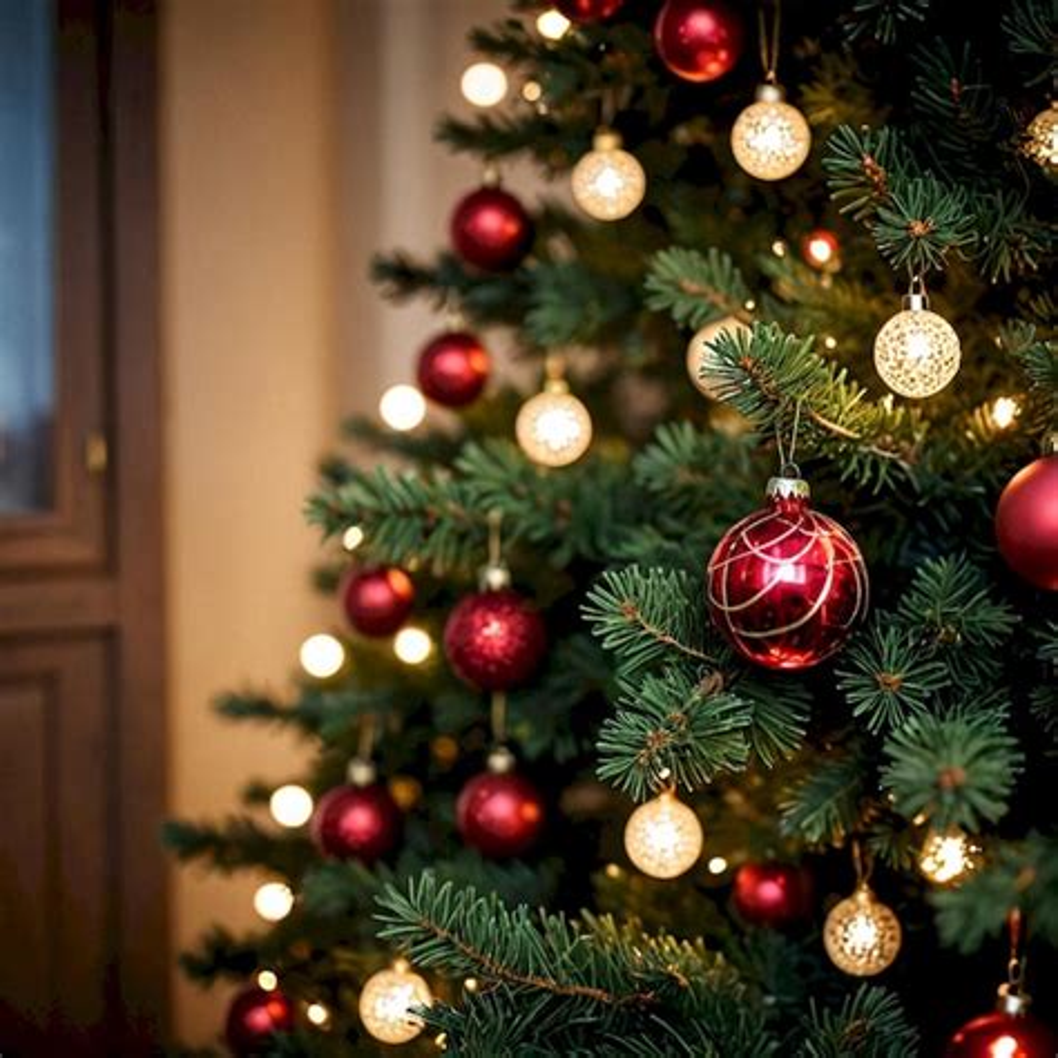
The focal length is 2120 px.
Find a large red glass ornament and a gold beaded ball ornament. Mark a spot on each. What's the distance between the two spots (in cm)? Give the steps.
Large red glass ornament: at (786, 581), depth ≈ 95.1 cm
Gold beaded ball ornament: at (918, 349), depth ≈ 97.5 cm
Difference across the image ≈ 12.4 cm
Depth difference = 97.5 − 95.1 = 2.4 cm
Distance = √(difference across the image² + depth difference²) = √(12.4² + 2.4²) = 12.6 cm
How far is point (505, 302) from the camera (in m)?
1.411
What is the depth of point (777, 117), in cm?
111.8
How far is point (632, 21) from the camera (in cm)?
128.1
